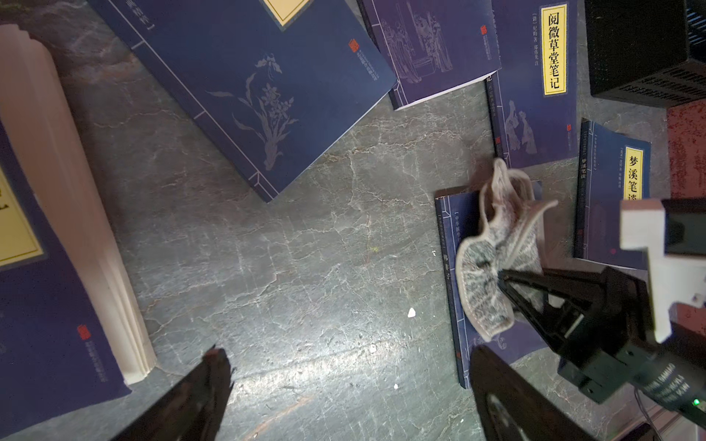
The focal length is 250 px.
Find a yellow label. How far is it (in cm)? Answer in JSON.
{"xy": [555, 71], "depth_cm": 30.4}
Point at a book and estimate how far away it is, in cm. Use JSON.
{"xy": [275, 72], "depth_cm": 17.8}
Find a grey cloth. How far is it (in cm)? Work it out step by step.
Position in the image: (503, 245)
Edges: (474, 326), (530, 181)
Span in the image = √((530 - 474)² + (326 - 181)²) = 155 px
True span ≈ 14.7 cm
Distance from the camera = focal length × true span / span in the image = 250 × 14.7 / 155 = 23.7 cm
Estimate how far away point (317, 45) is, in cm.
17.9
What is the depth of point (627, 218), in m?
0.175
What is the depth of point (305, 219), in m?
0.202
